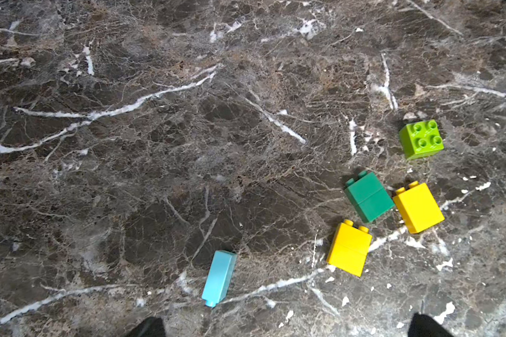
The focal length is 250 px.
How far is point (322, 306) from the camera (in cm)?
24.4
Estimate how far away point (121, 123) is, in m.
0.285
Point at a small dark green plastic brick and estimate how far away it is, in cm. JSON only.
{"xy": [368, 197], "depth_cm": 25.3}
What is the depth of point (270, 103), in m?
0.292
